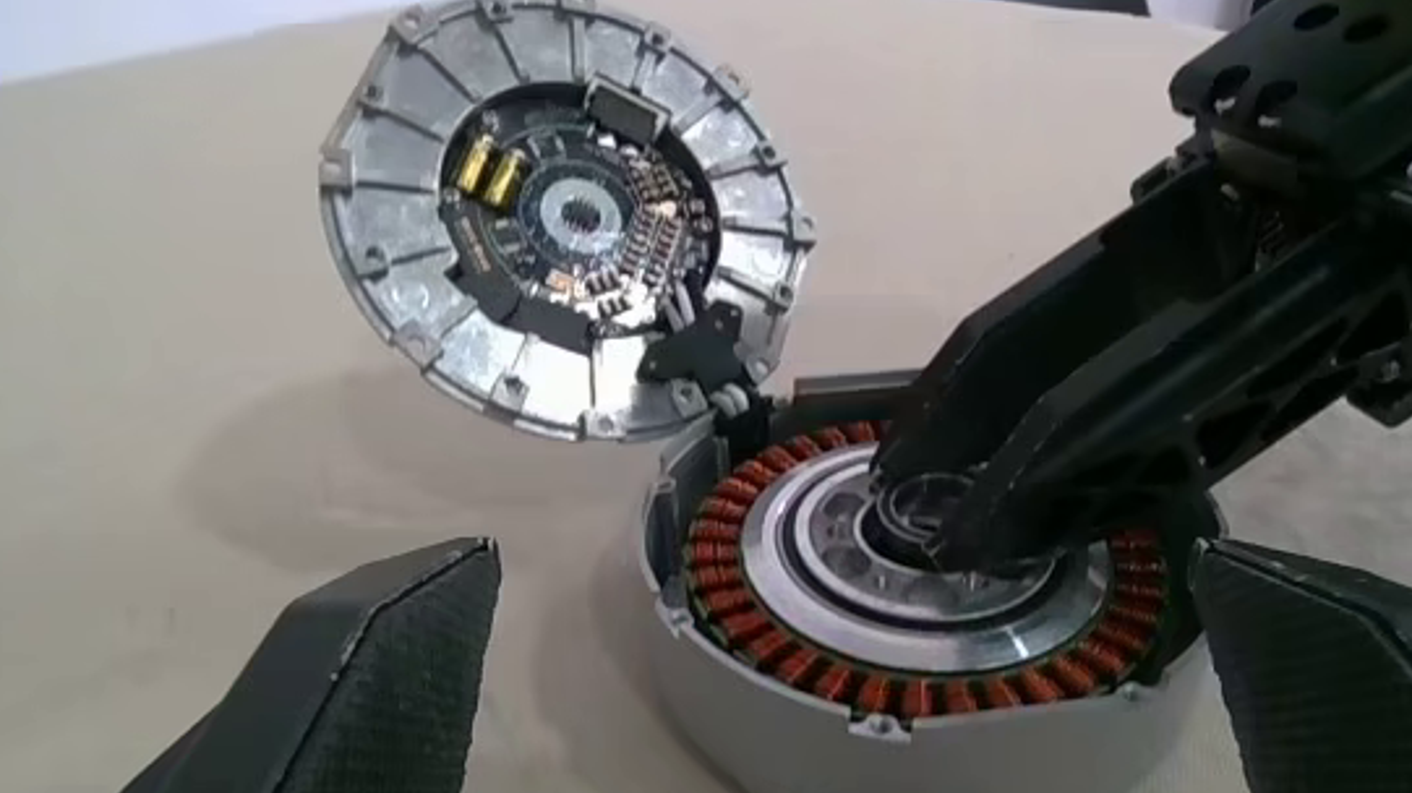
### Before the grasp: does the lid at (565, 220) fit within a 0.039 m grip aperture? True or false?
false

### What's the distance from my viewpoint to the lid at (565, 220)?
195 mm

